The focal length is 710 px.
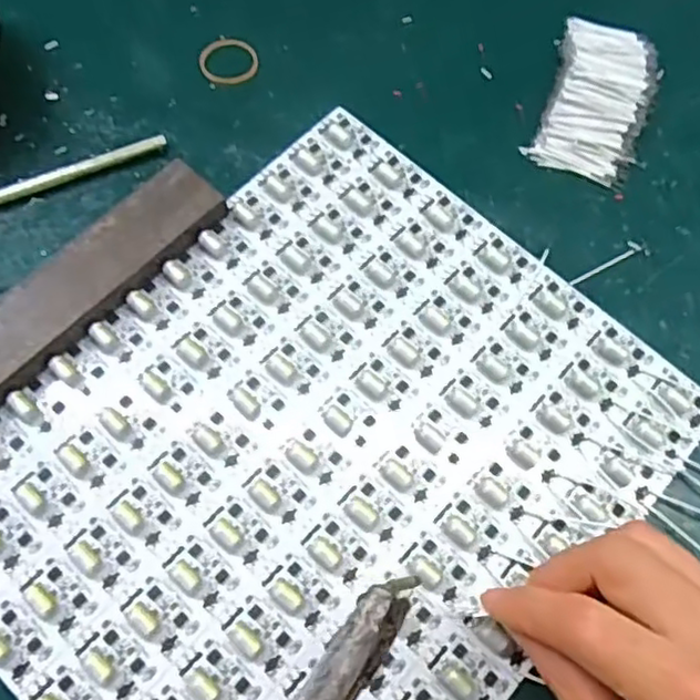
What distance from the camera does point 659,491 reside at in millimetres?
311

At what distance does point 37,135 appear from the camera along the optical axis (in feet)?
1.201

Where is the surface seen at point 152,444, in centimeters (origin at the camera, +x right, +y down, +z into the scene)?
(-8.6, 4.1, 30.9)

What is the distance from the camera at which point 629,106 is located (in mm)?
373

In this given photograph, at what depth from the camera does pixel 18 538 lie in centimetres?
29.2

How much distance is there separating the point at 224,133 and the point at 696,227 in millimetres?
248

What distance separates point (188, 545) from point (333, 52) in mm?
272

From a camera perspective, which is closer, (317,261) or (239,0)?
(317,261)

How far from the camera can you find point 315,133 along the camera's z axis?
37.1 cm

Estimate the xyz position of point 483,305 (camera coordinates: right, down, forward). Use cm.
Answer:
(6.4, -2.1, 34.0)

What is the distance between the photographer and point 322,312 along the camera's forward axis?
33.5 cm

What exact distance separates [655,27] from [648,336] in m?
0.192

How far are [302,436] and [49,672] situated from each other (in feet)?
0.439

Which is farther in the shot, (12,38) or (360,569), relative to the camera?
(12,38)

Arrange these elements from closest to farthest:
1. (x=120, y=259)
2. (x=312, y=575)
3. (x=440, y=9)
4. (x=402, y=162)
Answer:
(x=312, y=575) → (x=120, y=259) → (x=402, y=162) → (x=440, y=9)

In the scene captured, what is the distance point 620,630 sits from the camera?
0.727 ft

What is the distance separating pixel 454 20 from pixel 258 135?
135 millimetres

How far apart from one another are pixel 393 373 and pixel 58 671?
0.181m

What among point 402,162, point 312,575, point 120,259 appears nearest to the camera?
point 312,575

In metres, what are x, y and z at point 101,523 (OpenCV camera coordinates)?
(-0.103, 0.072, 0.296)

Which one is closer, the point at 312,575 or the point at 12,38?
the point at 312,575

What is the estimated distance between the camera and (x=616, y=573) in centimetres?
24.4

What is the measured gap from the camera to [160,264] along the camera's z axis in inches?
13.12
